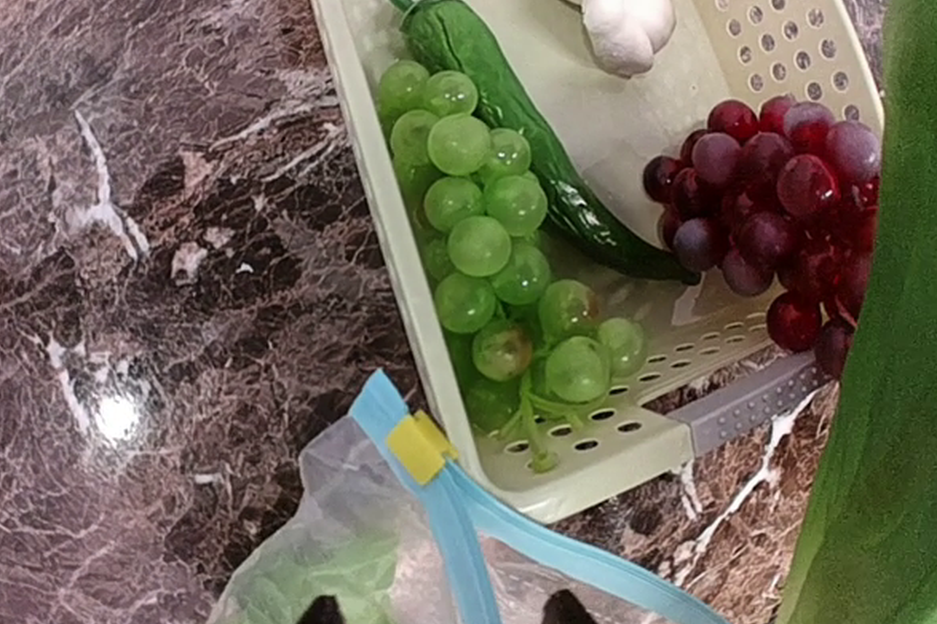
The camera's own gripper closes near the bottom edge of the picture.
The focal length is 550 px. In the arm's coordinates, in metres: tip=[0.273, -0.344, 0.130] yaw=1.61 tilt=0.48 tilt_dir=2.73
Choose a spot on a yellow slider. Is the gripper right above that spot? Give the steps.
Yellow slider: pixel (419, 446)
Where the gripper would land: (380, 479)
Offset right in the picture: about 0.001 m
Offset up in the picture: about 0.028 m
Picture right, in the arm's axes = (cos(yaw), sin(yaw)) = (cos(1.61), sin(1.61)) = (-0.039, 0.999)
Picture up, in the arm's axes = (-sin(yaw), cos(yaw)) = (-0.999, -0.039)
Move = offset right * picture right + offset up * picture up = 0.001 * (-0.039, 0.999) + 0.028 * (-0.999, -0.039) = (-0.028, 0.000) m
New position = tip + move = (0.273, -0.344) + (-0.028, 0.000) = (0.245, -0.344) m
Length of the move = sqrt((-0.028)^2 + 0.000^2) = 0.028 m
Lined up (within 0.02 m)? 0.028 >= 0.02, so no
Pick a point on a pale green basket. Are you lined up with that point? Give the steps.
Pale green basket: pixel (637, 454)
Where the gripper would land: (380, 479)
Offset right in the picture: about 0.060 m
Offset up in the picture: about 0.020 m
Picture right, in the arm's axes = (cos(yaw), sin(yaw)) = (cos(1.61), sin(1.61)) = (-0.039, 0.999)
Picture up, in the arm's axes = (-sin(yaw), cos(yaw)) = (-0.999, -0.039)
Move = offset right * picture right + offset up * picture up = 0.060 * (-0.039, 0.999) + 0.020 * (-0.999, -0.039) = (-0.022, 0.059) m
New position = tip + move = (0.273, -0.344) + (-0.022, 0.059) = (0.251, -0.285) m
Length of the move = sqrt((-0.022)^2 + 0.059^2) = 0.063 m
Lined up (within 0.02 m)? 0.063 >= 0.02, so no
